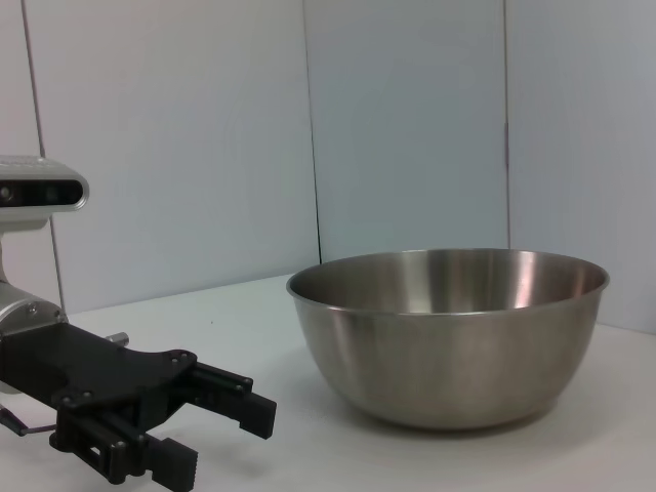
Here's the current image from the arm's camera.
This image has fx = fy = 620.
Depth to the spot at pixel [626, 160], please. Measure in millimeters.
Around 539 millimeters.

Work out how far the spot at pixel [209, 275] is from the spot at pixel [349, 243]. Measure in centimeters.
Around 19.7 centimeters.

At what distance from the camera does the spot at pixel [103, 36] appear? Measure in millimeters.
Around 745 millimeters.

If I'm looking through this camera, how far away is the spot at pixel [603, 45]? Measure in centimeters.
Around 53.8 centimeters.

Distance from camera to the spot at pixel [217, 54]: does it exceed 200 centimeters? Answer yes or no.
No.

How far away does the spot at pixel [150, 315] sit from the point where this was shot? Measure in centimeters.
Around 72.6 centimeters.

